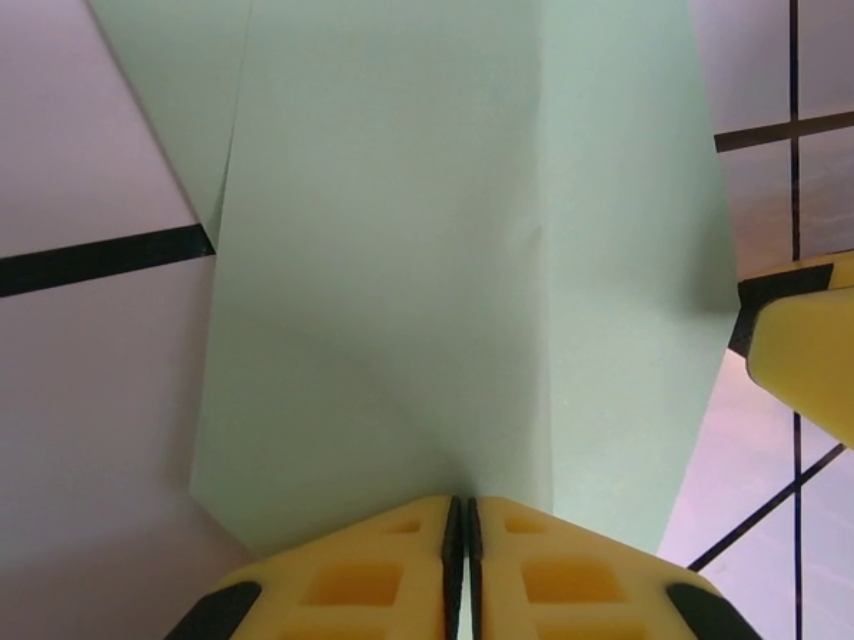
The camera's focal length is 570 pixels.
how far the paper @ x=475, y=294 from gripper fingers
~1.5 in
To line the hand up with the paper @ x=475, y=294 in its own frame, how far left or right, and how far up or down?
right: 0.1 in, then up: 1.3 in
